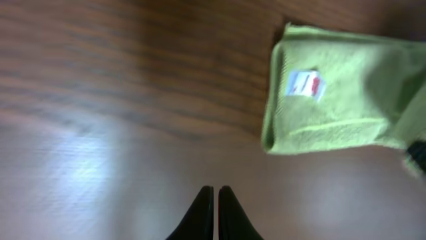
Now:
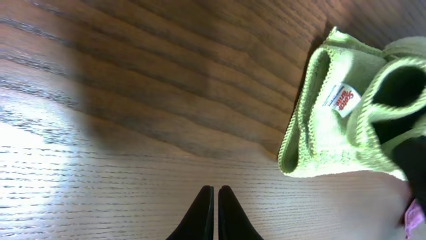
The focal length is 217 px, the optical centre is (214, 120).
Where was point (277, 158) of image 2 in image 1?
[259, 139]
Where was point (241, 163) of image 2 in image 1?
[226, 144]
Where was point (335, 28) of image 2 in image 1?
[290, 23]
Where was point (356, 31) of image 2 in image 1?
[316, 23]
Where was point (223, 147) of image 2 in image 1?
[207, 131]
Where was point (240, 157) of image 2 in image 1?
[224, 139]
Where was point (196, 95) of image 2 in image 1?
[176, 93]
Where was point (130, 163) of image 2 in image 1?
[136, 146]
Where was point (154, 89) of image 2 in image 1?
[144, 92]
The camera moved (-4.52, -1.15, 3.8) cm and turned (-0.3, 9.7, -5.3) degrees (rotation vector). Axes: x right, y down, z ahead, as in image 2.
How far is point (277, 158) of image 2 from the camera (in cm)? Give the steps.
Match in image 1: (259, 139)
Lens distortion: small
With the camera's turn undone = (259, 139) rotated by (0.3, -9.7, 5.3) degrees = (220, 140)
Shift in x = 220 - 277 = -57 px
Pixels from centre = 220 - 214 = 6 px
Depth = (focal length × move right - pixels from centre × move ahead) / shift = (217 × (-4.52) - 6 × 3.8) / (-57) = (-980.84 - 22.8) / (-57) = -1003.64 / (-57) = 17.6 cm
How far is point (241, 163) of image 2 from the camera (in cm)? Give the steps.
Match in image 1: (226, 144)
Lens distortion: small
With the camera's turn undone = (226, 144) rotated by (0.3, -9.7, 5.3) degrees = (187, 142)
Shift in x = 187 - 241 = -54 px
Pixels from centre = 187 - 214 = -27 px
Depth = (focal length × move right - pixels from centre × move ahead) / shift = (217 × (-4.52) - (-27) × 3.8) / (-54) = (-980.84 - (-102.6)) / (-54) = -878.24 / (-54) = 16.3 cm
